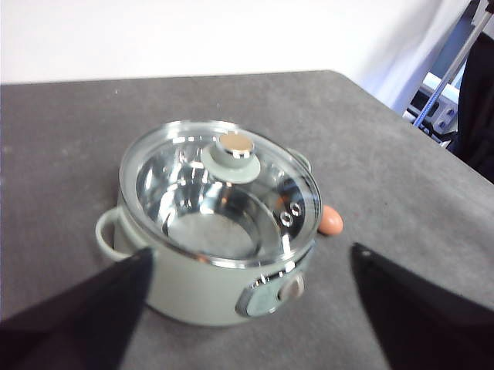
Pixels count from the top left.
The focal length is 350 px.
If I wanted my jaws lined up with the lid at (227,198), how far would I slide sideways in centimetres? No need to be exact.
4 cm left

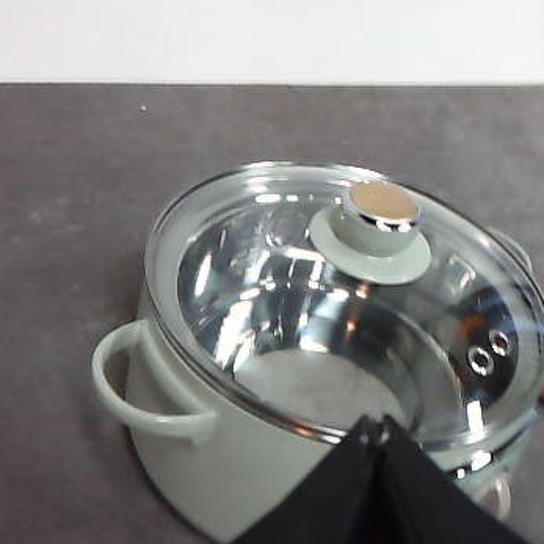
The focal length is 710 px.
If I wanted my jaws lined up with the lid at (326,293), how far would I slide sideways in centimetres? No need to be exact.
4 cm left

